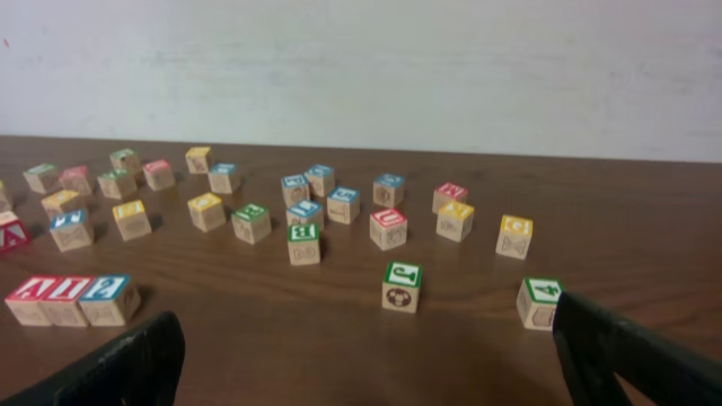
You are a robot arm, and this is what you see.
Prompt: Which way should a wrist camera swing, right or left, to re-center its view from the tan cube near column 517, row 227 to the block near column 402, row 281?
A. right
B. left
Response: B. left

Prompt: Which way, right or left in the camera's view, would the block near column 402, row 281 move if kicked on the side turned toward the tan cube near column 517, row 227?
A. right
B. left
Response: B. left

